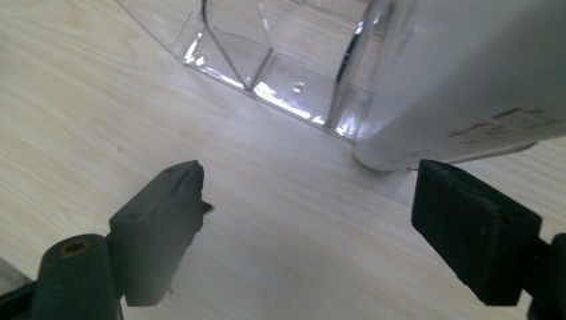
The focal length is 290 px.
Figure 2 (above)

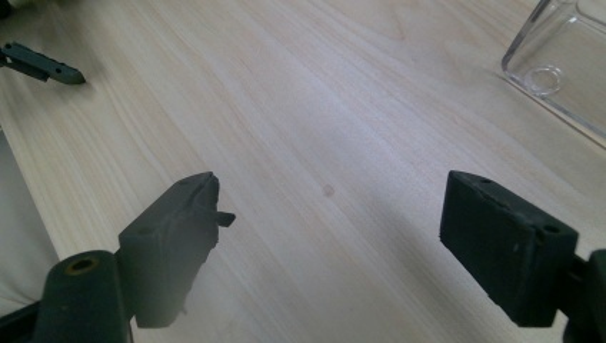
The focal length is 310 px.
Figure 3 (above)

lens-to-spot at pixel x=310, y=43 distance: 184 mm
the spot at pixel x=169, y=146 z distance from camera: 191 mm
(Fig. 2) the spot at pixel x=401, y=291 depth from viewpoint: 234 mm
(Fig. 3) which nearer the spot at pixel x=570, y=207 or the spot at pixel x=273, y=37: the spot at pixel x=570, y=207
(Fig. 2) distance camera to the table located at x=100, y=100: 290 mm
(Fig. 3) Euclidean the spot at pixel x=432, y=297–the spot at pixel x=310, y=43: 150 mm
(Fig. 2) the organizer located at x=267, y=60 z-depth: 270 mm
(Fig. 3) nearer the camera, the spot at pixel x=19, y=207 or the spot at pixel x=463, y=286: the spot at pixel x=463, y=286
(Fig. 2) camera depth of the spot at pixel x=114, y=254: 65 mm
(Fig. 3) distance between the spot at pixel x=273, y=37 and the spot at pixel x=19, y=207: 302 mm
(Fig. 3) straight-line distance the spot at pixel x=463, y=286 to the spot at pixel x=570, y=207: 57 mm
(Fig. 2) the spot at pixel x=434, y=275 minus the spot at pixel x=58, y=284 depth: 179 mm
